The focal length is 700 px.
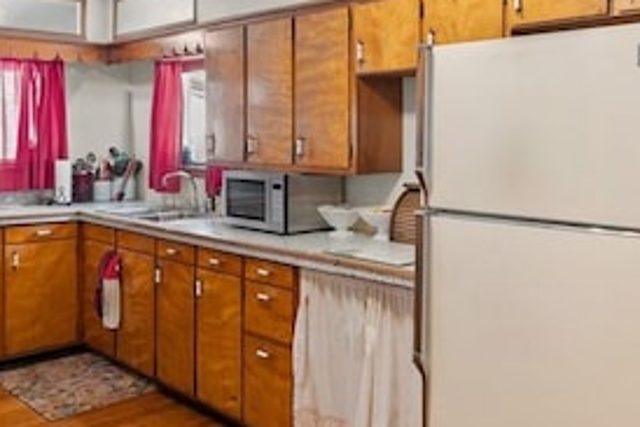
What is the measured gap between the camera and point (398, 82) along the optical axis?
11.1 feet

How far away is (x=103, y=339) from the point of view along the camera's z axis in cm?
468

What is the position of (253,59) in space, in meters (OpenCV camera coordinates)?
(-0.35, -0.85, 3.85)

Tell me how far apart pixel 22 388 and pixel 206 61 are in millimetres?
2126

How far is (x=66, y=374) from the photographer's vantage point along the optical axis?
448 cm

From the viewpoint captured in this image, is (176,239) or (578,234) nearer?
(578,234)

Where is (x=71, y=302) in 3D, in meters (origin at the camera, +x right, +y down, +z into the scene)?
(-1.58, 0.55, 4.80)

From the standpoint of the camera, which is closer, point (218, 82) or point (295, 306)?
point (295, 306)

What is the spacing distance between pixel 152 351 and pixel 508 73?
112 inches

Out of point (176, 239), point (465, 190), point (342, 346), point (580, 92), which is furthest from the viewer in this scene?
point (176, 239)

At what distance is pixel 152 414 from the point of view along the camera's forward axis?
152 inches

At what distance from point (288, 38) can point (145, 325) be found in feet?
6.00

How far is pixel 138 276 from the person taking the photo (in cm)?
423

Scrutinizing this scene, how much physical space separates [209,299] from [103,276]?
1.08m

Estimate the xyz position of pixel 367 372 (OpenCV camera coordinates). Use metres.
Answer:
(0.20, 0.61, 2.80)

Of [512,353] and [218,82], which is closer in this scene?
[512,353]

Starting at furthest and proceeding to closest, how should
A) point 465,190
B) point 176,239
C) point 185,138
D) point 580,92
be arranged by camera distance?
point 185,138 > point 176,239 > point 465,190 > point 580,92

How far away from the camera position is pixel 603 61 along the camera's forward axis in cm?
175

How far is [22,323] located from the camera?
4.60 meters

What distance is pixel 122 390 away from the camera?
4180 millimetres

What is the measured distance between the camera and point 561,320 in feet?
6.21

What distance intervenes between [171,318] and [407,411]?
5.62 feet

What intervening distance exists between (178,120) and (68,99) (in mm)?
956
